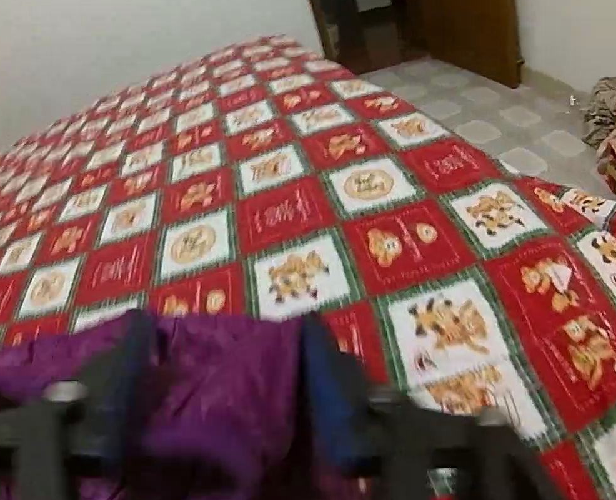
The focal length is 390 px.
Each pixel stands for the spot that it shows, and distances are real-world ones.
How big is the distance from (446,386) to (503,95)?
204.1 cm

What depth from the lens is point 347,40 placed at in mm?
3085

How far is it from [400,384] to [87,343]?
230mm

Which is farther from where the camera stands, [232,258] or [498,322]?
[232,258]

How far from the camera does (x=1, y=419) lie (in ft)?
0.181

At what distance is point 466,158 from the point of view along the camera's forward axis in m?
0.393

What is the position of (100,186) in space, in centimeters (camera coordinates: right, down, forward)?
(-33.2, -10.1, 55.0)

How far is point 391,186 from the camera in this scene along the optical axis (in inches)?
15.08

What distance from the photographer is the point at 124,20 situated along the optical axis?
5.234 feet

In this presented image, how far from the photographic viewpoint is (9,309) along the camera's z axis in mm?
359

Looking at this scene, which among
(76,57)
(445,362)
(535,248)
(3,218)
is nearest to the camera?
(445,362)

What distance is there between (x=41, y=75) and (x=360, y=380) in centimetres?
228.9

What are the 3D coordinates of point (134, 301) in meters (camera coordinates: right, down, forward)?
(-0.166, 0.053, 0.343)

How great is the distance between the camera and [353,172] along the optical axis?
416 millimetres

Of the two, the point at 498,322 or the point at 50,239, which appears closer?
the point at 498,322

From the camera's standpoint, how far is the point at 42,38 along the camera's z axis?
1455 millimetres

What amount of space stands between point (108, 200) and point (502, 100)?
76.28 inches

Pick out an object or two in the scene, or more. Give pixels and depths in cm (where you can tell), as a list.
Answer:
- purple garment [219, 396]
- bedspread [294, 208]: 39.2 cm
